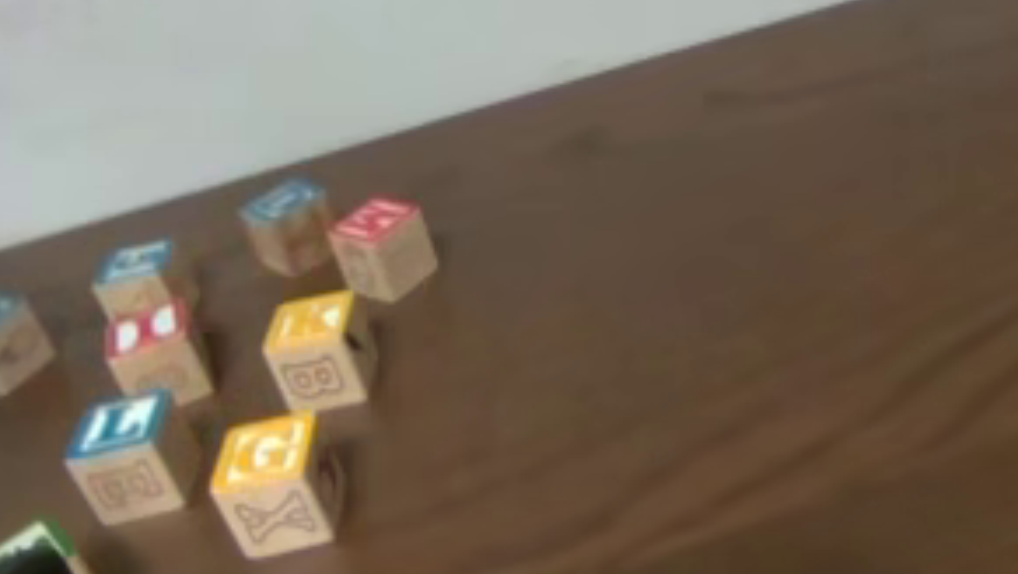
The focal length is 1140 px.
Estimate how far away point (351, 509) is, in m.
0.369
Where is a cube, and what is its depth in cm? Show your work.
Location: (131, 456)
Endpoints: (118, 399), (146, 511)
Apparent size = sqrt((146 - 118)^2 + (511 - 399)^2) = 115 px
Actual size ≈ 3.9 cm
Distance = focal length * actual size / apparent size = 1140 * 3.9 / 115 = 38.7 cm
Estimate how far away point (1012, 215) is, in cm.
43.5
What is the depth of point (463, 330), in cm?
44.4
